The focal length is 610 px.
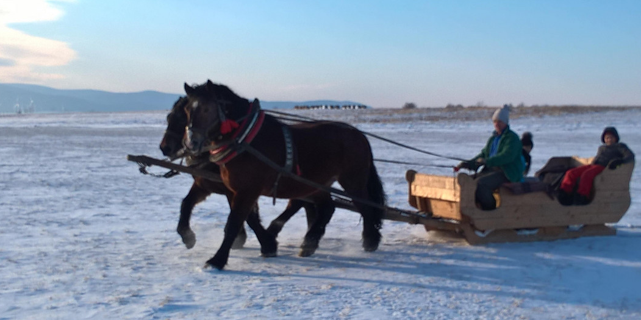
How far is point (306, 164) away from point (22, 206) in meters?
5.08

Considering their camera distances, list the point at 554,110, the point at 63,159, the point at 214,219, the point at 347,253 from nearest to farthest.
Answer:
the point at 347,253 → the point at 214,219 → the point at 63,159 → the point at 554,110

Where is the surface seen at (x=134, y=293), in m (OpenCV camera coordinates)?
(-1.49, 1.07, 4.86)

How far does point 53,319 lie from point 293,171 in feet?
9.06

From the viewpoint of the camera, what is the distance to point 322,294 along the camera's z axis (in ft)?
16.3

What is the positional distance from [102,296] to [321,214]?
2.75 metres

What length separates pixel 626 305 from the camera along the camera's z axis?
4778 mm

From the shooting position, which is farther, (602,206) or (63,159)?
(63,159)

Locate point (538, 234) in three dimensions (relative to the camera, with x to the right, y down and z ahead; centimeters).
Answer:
(252, 86, 702)

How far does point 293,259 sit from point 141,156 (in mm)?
1921

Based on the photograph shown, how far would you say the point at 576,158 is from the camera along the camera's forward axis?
8026 millimetres

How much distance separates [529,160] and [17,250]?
6.46 meters

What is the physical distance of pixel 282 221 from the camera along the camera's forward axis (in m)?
7.06

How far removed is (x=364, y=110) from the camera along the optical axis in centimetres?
7192

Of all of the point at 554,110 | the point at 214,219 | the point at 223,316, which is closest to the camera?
the point at 223,316

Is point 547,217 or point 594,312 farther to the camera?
point 547,217

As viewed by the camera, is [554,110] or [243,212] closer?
[243,212]

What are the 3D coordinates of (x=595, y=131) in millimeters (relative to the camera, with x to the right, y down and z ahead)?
(12343, -1288, 27312)

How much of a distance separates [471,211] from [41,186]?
8202 mm

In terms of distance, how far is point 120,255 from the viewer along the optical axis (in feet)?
20.4

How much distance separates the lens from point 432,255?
21.1ft

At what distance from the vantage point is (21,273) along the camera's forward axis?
5.39 metres

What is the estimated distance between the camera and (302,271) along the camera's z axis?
581cm
